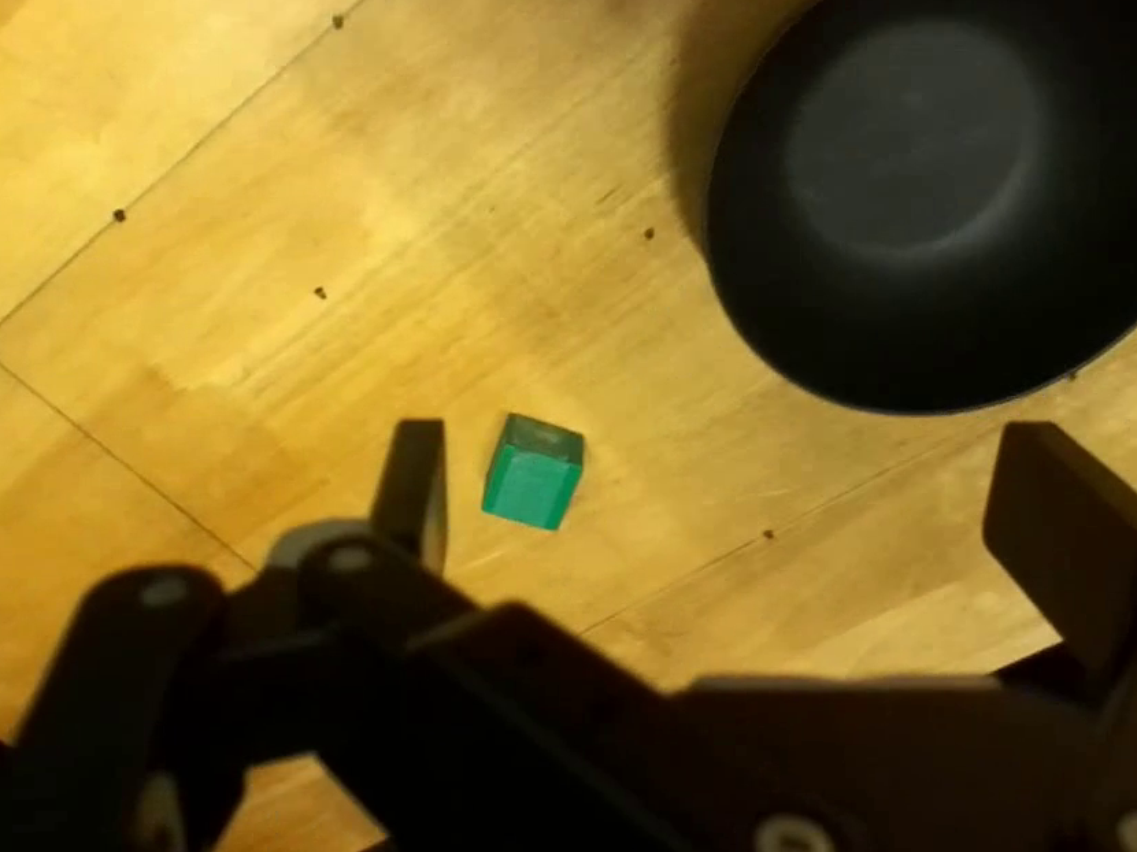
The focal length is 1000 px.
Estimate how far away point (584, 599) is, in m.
0.522
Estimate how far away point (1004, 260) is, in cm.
40.3
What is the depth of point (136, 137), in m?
0.405
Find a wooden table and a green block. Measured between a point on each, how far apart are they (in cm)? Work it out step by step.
Wooden table: pixel (6, 89), depth ≈ 39.6 cm
Green block: pixel (532, 475), depth ≈ 45.2 cm
Difference across the image ≈ 26.1 cm
Depth difference = 45.2 − 39.6 = 5.6 cm
Distance = √(difference across the image² + depth difference²) = √(26.1² + 5.6²) = 26.7 cm
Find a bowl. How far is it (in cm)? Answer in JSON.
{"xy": [956, 178], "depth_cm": 39.8}
